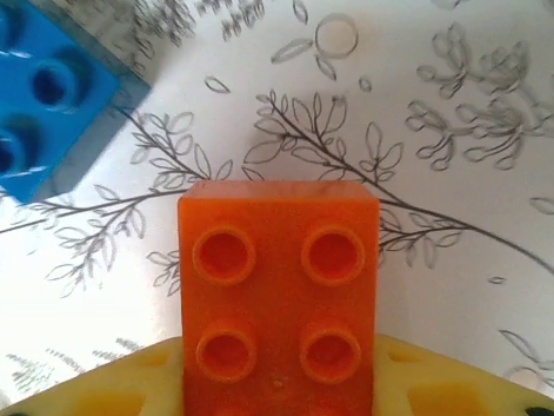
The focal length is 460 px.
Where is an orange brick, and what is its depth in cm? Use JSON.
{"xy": [280, 255], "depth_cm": 7.2}
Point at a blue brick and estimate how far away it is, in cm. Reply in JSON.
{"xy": [19, 80], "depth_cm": 8.4}
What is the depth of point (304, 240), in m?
0.071
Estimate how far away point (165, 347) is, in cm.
8.5
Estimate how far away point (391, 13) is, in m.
0.097
